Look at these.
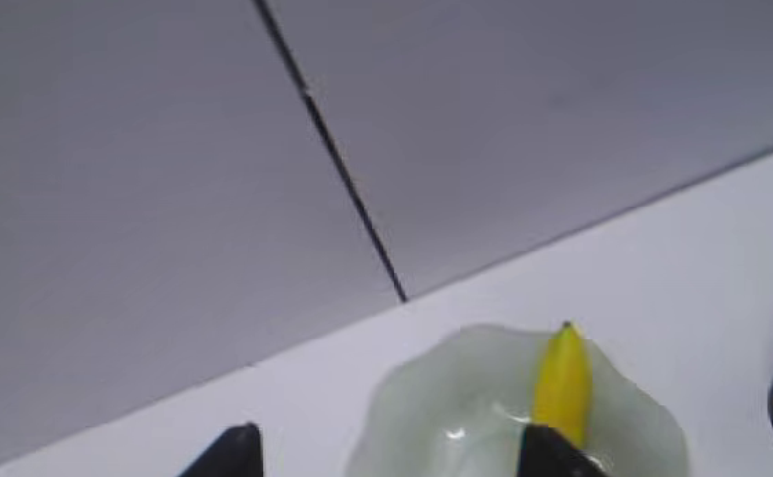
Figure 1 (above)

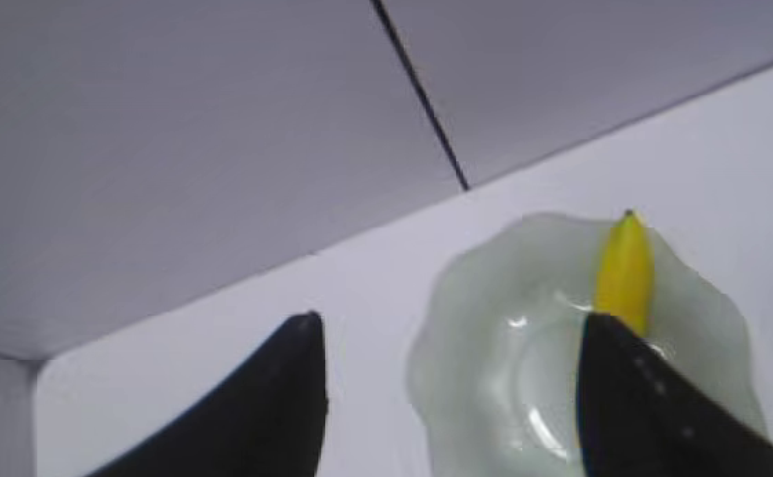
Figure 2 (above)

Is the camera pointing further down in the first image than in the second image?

no

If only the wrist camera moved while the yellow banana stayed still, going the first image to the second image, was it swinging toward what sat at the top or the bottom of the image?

the bottom

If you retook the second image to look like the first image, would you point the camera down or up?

up

